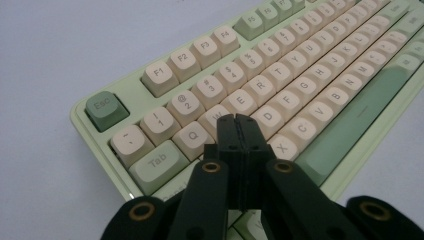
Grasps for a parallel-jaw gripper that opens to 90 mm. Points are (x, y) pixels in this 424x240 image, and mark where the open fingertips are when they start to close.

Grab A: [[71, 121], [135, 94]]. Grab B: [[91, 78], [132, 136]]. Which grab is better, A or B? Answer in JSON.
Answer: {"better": "A", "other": "blocked"}

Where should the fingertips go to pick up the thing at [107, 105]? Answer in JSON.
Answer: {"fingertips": [[73, 128], [133, 91]]}

